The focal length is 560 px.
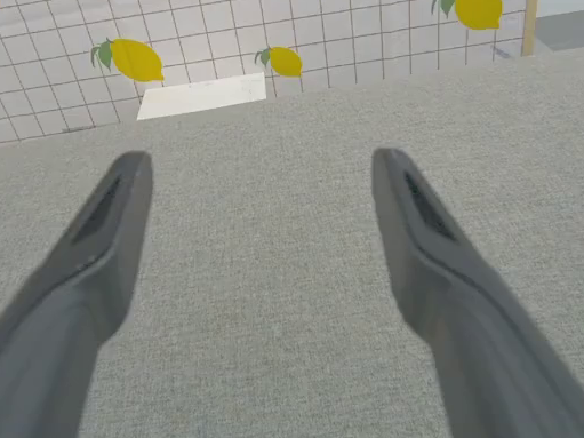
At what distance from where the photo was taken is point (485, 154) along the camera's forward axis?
14.19 inches

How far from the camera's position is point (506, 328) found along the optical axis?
76mm

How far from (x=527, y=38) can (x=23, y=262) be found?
0.930 metres

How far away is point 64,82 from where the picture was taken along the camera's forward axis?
95.1 cm

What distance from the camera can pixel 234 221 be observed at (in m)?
0.340

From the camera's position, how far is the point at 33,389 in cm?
6.3

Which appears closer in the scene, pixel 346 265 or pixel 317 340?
pixel 317 340

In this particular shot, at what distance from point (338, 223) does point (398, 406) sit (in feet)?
0.362

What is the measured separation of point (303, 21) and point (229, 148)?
587mm

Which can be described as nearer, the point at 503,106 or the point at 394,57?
the point at 503,106

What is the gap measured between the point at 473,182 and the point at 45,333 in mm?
306

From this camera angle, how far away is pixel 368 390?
25.3 centimetres

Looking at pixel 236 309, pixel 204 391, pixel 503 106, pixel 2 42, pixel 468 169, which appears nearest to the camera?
pixel 204 391

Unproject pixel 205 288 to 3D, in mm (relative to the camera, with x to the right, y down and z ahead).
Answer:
(-47, 36, 304)

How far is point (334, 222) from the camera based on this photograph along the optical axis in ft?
1.074

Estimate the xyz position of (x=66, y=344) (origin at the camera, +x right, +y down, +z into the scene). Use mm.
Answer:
(-28, 15, 70)

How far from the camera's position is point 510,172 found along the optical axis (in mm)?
343

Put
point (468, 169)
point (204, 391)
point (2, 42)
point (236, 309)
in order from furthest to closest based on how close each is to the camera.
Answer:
point (2, 42) → point (468, 169) → point (236, 309) → point (204, 391)

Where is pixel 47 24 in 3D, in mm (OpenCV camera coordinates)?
(-413, -327, 873)

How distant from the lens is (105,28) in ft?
2.917

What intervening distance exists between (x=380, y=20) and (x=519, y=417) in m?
0.944

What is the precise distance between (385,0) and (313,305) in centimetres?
75.8

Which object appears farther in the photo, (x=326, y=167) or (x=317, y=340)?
(x=326, y=167)
